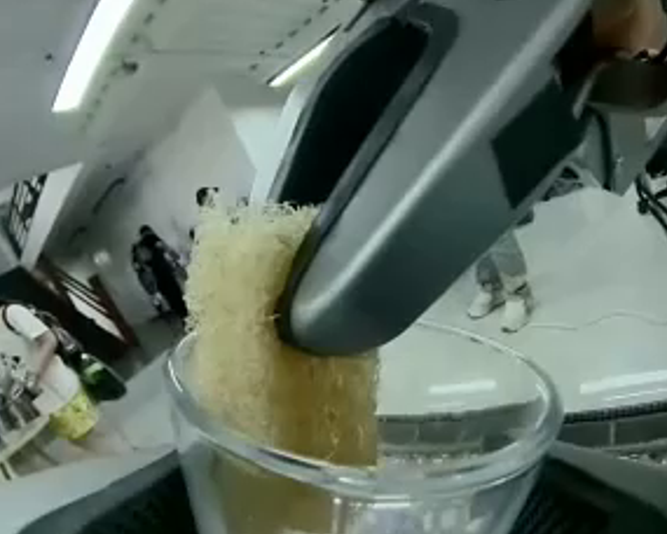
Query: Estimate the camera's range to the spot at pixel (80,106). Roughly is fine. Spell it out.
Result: Two hundred eighty-one centimetres.
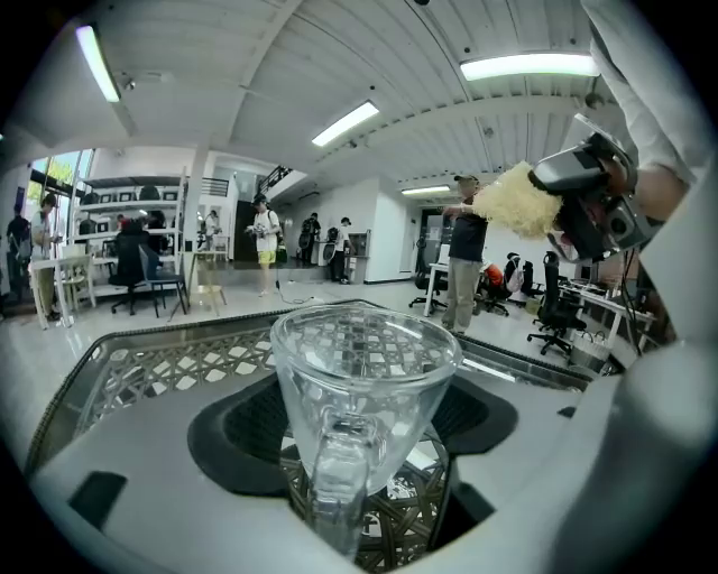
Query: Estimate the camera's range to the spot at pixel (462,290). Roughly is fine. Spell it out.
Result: One hundred forty centimetres.
